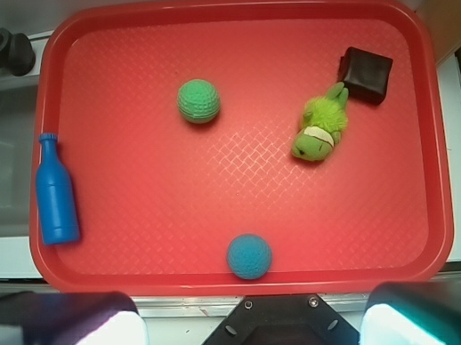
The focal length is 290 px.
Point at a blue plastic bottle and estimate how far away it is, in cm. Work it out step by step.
Location: (57, 192)
Opposite edges: (37, 191), (71, 185)
Size in pixels = √((71 − 37)² + (191 − 185)²) = 35 px
Physical size ≈ 3.2 cm
Distance = focal length × physical size / size in pixels = 290 × 3.2 / 35 = 26.5 cm
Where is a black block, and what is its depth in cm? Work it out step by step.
Location: (366, 74)
Opposite edges: (338, 68), (387, 83)
Size in pixels = √((387 − 338)² + (83 − 68)²) = 51 px
Physical size ≈ 5.2 cm
Distance = focal length × physical size / size in pixels = 290 × 5.2 / 51 = 29.6 cm
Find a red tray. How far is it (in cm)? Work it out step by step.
Location: (240, 12)
Opposite edges: (34, 153), (443, 140)
Size in pixels = √((443 − 34)² + (153 − 140)²) = 409 px
Physical size ≈ 42.0 cm
Distance = focal length × physical size / size in pixels = 290 × 42.0 / 409 = 29.8 cm
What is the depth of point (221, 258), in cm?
29.5
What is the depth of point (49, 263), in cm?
28.6
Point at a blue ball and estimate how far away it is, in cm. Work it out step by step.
Location: (249, 257)
Opposite edges: (249, 234), (249, 279)
Size in pixels = 279 − 234 = 45 px
Physical size ≈ 4.1 cm
Distance = focal length × physical size / size in pixels = 290 × 4.1 / 45 = 26.4 cm
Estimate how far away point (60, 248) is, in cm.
29.9
